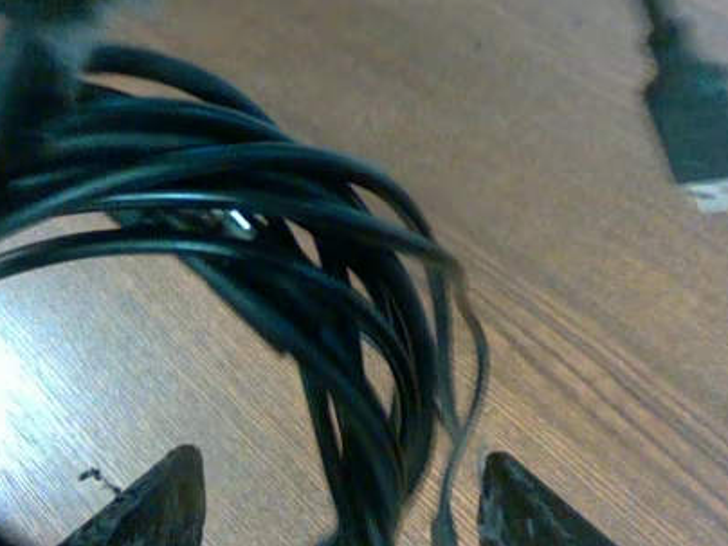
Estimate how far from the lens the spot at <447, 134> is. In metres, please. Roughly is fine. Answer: Depth: 0.34 metres.
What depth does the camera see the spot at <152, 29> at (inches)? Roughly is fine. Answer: I'd estimate 16 inches.
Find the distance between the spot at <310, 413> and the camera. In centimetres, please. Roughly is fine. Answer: Its depth is about 28 centimetres.
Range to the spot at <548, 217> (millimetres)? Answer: 315 millimetres.
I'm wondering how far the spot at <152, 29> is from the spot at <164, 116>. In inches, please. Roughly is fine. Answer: It comes to 14 inches.
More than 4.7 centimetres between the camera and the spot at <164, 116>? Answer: yes
